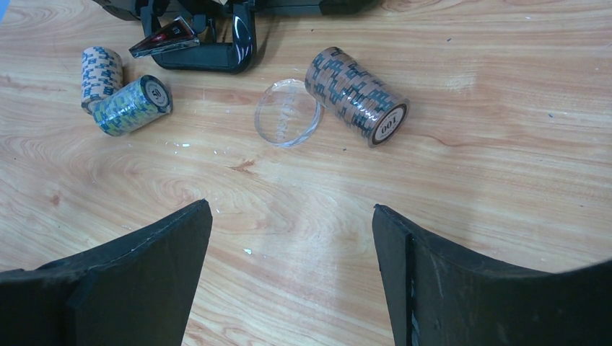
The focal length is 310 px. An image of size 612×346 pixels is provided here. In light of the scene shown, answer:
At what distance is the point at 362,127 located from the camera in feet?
0.65

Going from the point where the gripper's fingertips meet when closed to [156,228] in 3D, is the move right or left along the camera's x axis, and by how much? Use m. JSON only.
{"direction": "left", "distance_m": 0.044}

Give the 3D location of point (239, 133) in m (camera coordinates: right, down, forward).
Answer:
(-0.056, -0.034, 0.278)

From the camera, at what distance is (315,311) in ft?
0.71

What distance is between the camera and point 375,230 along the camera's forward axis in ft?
0.46

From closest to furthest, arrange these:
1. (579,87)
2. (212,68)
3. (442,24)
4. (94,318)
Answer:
1. (94,318)
2. (579,87)
3. (442,24)
4. (212,68)

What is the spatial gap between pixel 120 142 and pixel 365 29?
280 mm

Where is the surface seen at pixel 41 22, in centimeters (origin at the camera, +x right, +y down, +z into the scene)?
(-41.0, -23.4, 48.2)

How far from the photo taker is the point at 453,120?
209 millimetres

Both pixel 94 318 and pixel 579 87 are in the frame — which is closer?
pixel 94 318

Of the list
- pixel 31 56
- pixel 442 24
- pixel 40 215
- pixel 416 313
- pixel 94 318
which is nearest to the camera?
pixel 94 318

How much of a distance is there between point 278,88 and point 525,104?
179mm

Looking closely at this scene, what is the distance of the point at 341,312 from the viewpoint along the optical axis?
0.684ft

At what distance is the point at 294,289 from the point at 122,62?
0.34 metres

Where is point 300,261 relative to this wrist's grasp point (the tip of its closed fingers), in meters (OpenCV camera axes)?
(0.004, 0.049, 0.079)

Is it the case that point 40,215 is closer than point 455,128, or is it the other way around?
point 455,128

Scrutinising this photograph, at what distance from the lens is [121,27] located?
39.3 cm

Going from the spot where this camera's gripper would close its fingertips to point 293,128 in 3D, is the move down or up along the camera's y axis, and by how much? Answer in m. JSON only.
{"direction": "up", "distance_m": 0.052}

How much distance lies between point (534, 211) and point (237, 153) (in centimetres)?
21.8

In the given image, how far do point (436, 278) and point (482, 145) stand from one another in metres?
0.15

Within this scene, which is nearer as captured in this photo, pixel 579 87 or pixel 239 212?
pixel 579 87

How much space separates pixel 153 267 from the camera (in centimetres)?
9.3

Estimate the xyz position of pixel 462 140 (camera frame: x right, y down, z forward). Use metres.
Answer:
(0.106, -0.021, 0.204)

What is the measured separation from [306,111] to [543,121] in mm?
159

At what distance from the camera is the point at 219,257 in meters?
0.26

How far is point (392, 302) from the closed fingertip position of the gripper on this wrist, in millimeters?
61

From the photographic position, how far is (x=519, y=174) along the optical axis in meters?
0.19
